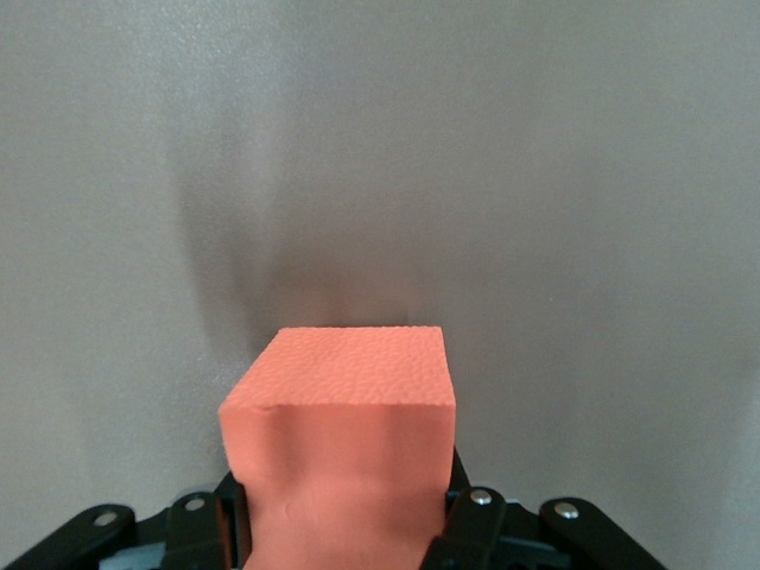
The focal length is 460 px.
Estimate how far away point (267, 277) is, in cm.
16.4
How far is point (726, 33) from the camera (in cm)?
15.8
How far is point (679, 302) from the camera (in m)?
0.18
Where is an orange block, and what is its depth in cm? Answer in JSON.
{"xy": [339, 418], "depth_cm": 11.1}
